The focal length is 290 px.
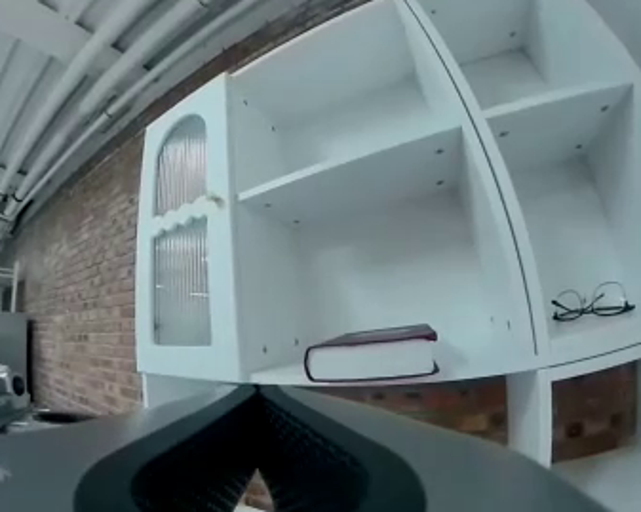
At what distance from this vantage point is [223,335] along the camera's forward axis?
44.4 centimetres

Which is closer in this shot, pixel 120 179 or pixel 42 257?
pixel 120 179

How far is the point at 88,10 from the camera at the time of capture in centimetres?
89.9

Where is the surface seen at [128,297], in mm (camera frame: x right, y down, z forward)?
(-822, 188, 1062)

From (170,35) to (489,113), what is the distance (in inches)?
48.42

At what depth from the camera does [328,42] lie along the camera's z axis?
0.521m

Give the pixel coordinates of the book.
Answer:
(369,353)

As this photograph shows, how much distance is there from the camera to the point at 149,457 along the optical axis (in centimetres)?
4.9

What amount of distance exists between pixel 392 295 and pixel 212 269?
368 millimetres

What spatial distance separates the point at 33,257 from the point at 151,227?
247.4cm

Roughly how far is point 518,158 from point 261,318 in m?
0.548

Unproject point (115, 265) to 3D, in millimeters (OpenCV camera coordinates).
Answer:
(-966, 50, 1146)

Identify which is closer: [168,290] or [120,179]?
[168,290]

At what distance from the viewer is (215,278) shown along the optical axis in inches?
18.44

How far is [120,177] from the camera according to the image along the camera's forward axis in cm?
126.8

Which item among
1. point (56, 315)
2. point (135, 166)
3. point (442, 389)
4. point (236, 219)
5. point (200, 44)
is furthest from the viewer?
point (56, 315)

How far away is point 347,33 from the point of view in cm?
50.3

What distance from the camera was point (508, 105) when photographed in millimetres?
342
